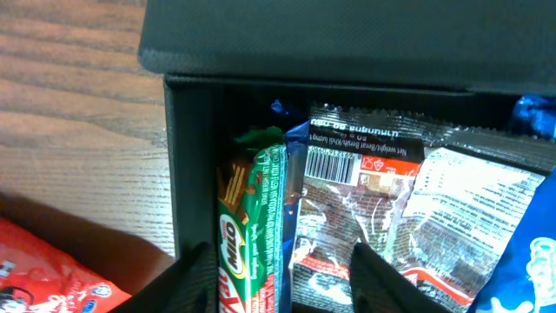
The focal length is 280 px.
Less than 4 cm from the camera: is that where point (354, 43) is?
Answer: Nope.
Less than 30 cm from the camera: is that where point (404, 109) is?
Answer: Yep.
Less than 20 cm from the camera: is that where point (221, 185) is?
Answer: Yep.
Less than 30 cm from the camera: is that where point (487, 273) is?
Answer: Yep.
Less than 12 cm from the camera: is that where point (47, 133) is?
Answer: Nope.
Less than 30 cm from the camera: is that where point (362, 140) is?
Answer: Yep.
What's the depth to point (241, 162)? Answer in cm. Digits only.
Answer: 10.8
